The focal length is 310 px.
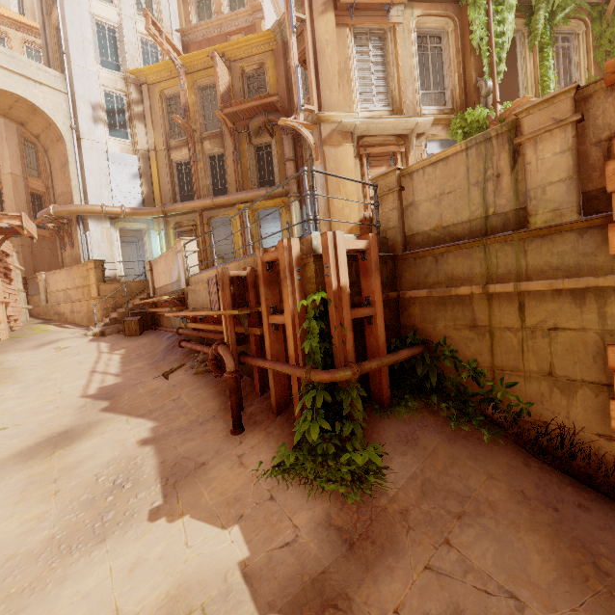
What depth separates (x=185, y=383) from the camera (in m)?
6.98

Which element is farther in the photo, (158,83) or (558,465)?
(158,83)

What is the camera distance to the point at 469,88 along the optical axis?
10.5m

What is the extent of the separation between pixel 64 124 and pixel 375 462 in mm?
21813

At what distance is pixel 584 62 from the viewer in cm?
1142

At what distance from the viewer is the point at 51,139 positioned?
55.1 ft

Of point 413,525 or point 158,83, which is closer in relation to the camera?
point 413,525

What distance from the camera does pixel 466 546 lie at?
9.76 ft

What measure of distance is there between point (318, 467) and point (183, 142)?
20223mm

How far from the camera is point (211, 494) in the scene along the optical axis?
385 centimetres

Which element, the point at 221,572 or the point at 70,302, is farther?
the point at 70,302

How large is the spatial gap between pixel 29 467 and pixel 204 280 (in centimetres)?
497

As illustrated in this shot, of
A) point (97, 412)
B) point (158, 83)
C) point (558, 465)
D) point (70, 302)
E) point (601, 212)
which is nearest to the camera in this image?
point (601, 212)

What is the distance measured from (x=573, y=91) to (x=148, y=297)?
46.6 ft

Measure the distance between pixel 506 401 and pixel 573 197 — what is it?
8.93ft

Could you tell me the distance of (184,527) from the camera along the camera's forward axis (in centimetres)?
346

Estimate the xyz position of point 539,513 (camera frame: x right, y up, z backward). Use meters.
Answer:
(2.42, -2.15, -3.23)

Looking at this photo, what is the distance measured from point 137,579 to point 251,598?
3.85 feet

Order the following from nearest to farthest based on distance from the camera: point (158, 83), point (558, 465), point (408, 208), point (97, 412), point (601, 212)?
point (601, 212) → point (558, 465) → point (408, 208) → point (97, 412) → point (158, 83)

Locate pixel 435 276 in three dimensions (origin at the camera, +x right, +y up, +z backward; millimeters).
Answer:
(2066, 510, -4988)

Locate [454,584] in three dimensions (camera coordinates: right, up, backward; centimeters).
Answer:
(128, -241, -269)

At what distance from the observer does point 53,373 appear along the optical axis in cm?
866

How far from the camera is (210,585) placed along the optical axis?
2854mm
